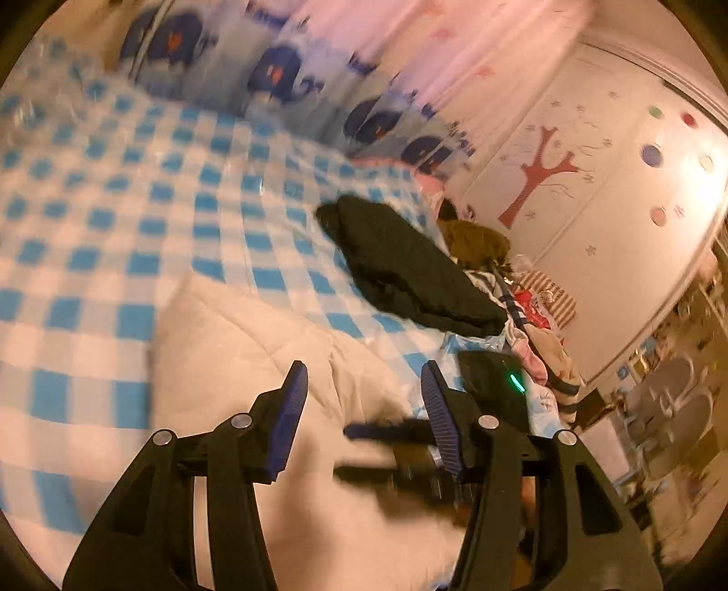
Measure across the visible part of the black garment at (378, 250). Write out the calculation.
Physical span ≈ 50.4 cm
Edges: (328, 203), (468, 336)
Span in the image = √((468 − 328)² + (336 − 203)²) = 193 px
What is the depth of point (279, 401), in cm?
8.9
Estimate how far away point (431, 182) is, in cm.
119.3
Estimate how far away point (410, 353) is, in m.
0.526
